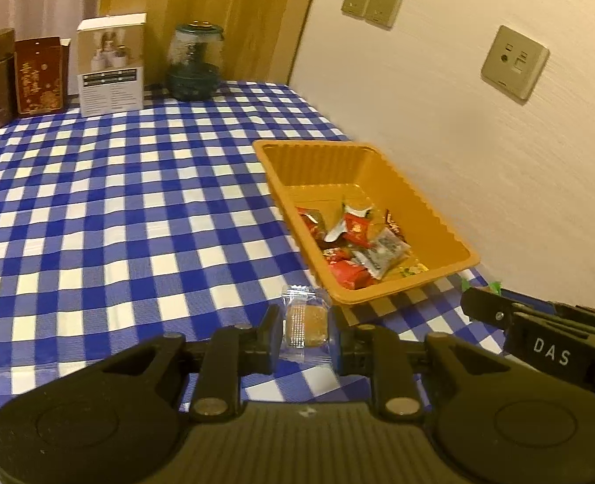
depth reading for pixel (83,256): 31.6 cm
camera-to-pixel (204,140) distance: 53.9 cm
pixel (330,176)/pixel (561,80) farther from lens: Pixel (330,176)
